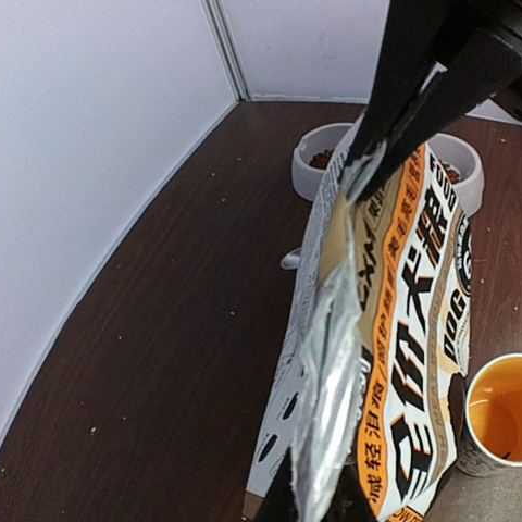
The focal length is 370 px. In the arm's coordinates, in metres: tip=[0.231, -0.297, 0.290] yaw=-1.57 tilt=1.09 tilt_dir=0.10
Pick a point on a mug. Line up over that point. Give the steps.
Mug: pixel (521, 408)
Where the gripper would land: (315, 461)
Error right in the image: about 0.156 m
Error up in the image: about 0.065 m
Image right, in the arm's axes = (cos(yaw), sin(yaw)) = (cos(-1.57), sin(-1.57)) = (0.001, -1.000)
Image up, in the arm's axes = (-sin(yaw), cos(yaw)) = (1.000, 0.001)
Move = error right * image right + error up * image up = 0.156 * (0.001, -1.000) + 0.065 * (1.000, 0.001) = (0.065, -0.156) m
Target = tip + move = (0.231, -0.297) + (0.065, -0.156) = (0.296, -0.453) m
Length of the move = sqrt(0.065^2 + (-0.156)^2) = 0.169 m
Already lined up (within 0.02 m)? 0.169 >= 0.02, so no
